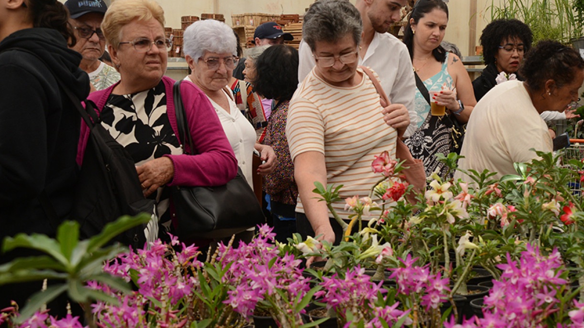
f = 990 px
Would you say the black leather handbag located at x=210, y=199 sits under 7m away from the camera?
yes
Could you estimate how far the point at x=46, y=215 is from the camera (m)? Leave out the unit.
2.79
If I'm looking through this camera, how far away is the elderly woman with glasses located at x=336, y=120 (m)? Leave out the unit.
3.25
